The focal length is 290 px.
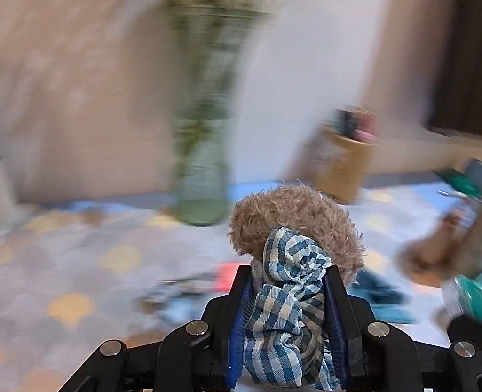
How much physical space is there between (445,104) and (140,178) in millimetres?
535

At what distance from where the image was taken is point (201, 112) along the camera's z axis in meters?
0.347

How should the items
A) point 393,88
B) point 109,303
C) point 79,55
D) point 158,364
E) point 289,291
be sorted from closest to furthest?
point 158,364 → point 289,291 → point 109,303 → point 79,55 → point 393,88

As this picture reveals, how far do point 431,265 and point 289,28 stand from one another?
1.337 feet

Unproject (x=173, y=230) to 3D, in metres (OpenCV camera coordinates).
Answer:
(-0.092, 0.046, 0.384)

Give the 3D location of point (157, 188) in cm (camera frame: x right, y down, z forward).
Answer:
(-13.9, -1.2, 46.7)

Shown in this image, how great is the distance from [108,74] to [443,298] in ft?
1.799

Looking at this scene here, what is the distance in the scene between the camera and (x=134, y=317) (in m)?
0.272

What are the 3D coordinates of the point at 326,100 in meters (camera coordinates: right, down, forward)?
(0.141, -0.163, 0.455)

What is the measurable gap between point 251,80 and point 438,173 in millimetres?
571

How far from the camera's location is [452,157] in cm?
64.7

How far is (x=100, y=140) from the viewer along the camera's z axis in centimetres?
39.4

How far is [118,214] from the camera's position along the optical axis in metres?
0.406

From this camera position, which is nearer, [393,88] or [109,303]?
[109,303]

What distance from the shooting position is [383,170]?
595 millimetres

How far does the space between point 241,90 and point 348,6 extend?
8.66 inches

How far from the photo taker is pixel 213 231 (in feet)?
1.284

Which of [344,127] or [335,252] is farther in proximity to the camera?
[344,127]

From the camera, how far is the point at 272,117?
45.2 cm

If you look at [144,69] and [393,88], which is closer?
[144,69]

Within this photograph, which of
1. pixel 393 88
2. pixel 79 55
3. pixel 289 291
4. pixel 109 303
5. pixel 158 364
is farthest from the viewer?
pixel 393 88

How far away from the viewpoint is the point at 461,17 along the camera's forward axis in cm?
30.7
